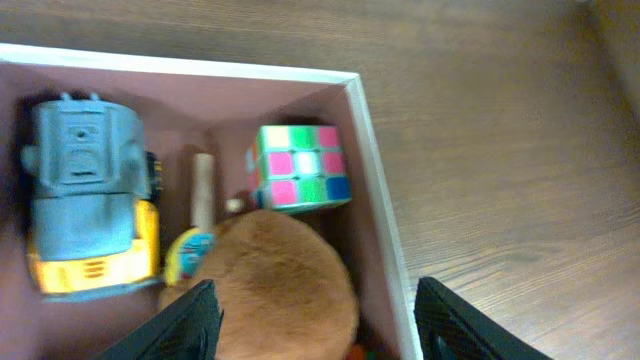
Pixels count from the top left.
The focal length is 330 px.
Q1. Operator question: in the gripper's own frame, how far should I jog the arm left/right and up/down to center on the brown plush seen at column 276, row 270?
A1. 0.022 m to the left and 0.041 m down

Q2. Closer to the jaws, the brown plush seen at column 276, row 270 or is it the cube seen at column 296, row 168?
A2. brown plush

